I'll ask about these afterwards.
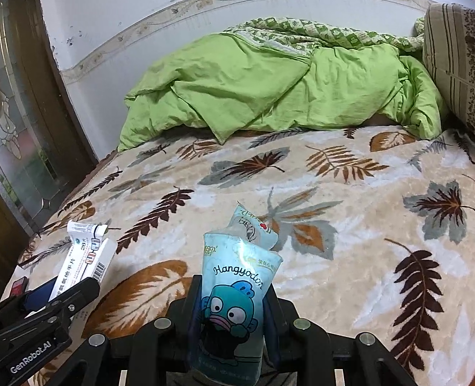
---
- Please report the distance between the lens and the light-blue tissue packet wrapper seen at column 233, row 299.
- 8.9 centimeters.
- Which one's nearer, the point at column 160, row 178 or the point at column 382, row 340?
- The point at column 382, row 340.
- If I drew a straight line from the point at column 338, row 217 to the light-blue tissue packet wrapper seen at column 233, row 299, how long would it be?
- 21.7 centimeters.
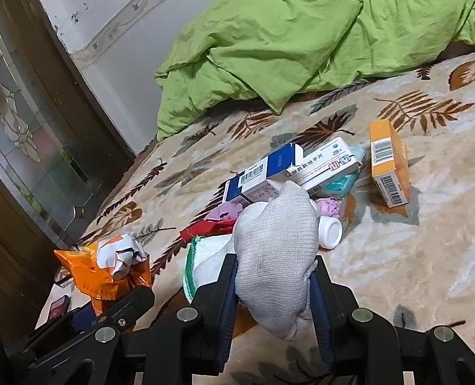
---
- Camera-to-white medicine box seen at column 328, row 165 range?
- 29.6 centimeters.
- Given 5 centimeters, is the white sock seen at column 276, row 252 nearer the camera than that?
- No.
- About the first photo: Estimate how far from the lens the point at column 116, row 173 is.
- 60.1 centimeters.
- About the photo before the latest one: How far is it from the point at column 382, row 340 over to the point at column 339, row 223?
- 15.4 centimeters.
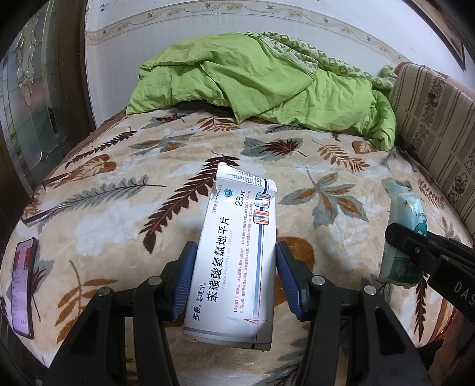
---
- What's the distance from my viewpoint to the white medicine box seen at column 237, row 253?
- 11.0 centimeters.
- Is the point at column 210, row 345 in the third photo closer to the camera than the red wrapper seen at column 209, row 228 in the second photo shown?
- Yes.
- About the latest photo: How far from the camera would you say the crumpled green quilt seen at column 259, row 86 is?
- 46.5 centimeters.
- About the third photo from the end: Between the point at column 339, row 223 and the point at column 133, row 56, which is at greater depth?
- The point at column 133, row 56.
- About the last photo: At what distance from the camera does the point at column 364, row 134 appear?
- 58.7 centimeters.
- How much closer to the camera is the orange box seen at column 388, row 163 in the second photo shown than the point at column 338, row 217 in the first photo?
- 3.7 centimeters.
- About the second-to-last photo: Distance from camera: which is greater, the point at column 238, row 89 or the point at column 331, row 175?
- The point at column 238, row 89.
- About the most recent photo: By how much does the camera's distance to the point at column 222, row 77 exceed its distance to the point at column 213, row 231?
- 34.2 centimeters.
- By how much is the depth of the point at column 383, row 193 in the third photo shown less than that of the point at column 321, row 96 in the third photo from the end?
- 22.2 centimeters.
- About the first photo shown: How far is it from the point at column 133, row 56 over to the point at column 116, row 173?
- 63.0 centimeters.
